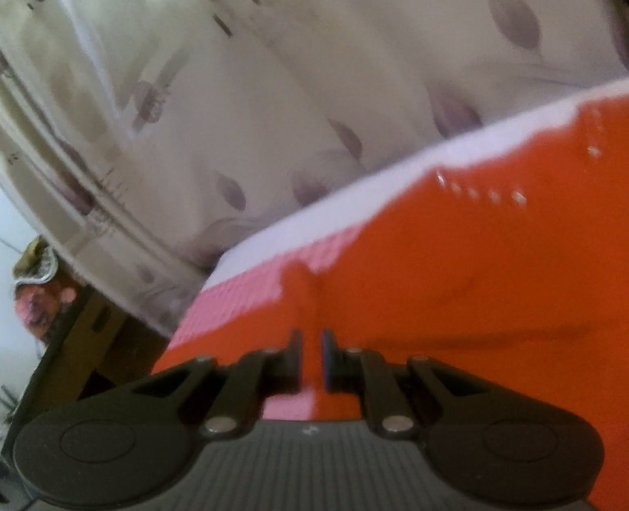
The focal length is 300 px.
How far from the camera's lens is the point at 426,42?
0.26 m

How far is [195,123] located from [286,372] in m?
0.45

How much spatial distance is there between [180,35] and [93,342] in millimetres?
852

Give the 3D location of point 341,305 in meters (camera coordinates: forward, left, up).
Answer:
(0.247, -0.023, -0.041)

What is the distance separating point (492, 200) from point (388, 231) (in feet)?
0.34

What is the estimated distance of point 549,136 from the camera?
0.673ft

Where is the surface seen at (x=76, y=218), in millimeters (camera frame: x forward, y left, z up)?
(711, 735, 121)

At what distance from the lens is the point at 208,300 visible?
1.673 feet

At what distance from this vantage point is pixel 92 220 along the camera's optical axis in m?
0.55

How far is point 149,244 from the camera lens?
0.57 meters

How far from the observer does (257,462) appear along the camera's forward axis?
0.04 meters

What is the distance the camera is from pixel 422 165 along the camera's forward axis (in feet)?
1.10

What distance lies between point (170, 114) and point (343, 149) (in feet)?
0.93

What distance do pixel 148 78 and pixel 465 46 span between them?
0.45 m

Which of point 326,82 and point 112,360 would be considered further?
point 112,360

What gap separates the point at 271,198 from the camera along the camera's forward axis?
504mm

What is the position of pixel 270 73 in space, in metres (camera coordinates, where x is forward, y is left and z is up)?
(0.333, 0.055, 0.235)

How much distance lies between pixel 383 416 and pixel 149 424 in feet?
0.17

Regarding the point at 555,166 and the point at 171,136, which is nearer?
the point at 555,166

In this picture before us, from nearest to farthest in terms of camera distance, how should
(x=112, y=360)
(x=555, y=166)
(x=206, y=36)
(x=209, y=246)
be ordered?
(x=555, y=166), (x=206, y=36), (x=209, y=246), (x=112, y=360)

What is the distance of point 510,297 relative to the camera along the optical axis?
15.2 centimetres

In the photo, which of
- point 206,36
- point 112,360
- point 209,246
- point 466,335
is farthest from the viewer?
point 112,360
